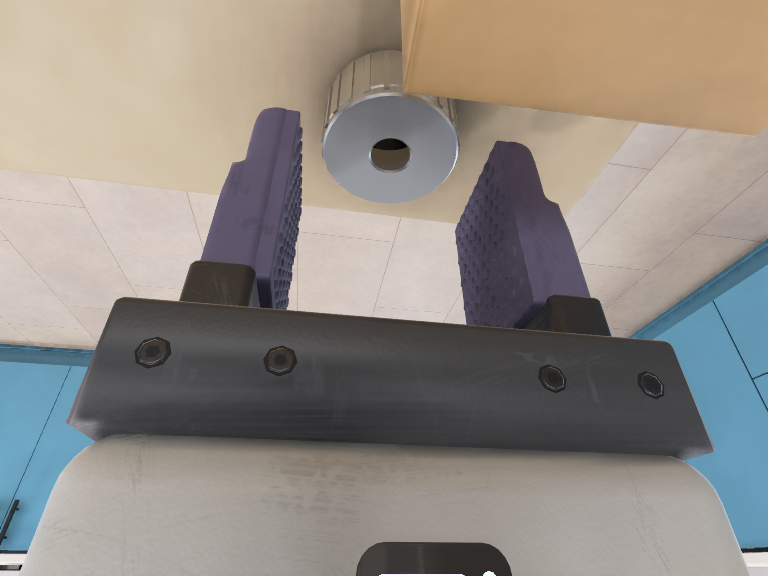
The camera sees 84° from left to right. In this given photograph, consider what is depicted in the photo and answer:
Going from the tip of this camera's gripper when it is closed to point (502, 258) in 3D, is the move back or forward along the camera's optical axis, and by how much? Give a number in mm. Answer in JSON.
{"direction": "back", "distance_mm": 23}

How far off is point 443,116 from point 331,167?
0.038 m

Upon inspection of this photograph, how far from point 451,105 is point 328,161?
41 mm

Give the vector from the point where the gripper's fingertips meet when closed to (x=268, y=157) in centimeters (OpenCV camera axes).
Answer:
(-2.7, 0.3, -3.2)

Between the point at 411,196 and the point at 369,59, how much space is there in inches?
1.73

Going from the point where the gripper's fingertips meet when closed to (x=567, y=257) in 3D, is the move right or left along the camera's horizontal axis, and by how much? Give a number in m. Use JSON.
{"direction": "right", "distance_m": 0.039}

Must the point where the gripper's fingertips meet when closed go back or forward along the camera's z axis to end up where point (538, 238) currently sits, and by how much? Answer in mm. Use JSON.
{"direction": "back", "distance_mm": 32}

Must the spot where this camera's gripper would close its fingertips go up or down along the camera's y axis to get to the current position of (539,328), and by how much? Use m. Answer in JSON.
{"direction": "down", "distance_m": 0.041}

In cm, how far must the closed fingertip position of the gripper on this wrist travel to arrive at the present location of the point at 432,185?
2.2

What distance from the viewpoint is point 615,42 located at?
5.9 cm

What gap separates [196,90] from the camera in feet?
0.458

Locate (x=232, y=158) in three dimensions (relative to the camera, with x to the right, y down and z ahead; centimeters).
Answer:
(-5.8, -4.9, 16.2)

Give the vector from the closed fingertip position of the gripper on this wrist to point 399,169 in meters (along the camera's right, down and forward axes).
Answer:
(0.003, -0.006, 0.011)

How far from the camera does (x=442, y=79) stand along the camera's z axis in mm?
63

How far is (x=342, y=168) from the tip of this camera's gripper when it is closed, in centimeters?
1.9

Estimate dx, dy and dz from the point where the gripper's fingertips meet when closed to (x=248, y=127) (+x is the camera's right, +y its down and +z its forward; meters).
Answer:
(-0.050, -0.024, 0.024)

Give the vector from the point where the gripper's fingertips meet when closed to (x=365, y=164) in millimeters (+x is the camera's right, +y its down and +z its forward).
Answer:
(-7, -7, 8)

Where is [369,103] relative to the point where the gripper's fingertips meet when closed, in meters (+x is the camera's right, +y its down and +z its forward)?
(-0.006, -0.019, -0.009)

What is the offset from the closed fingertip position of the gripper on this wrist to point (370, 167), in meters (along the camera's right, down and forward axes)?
(-0.006, -0.006, 0.009)

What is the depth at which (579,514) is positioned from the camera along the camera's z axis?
0.189 ft
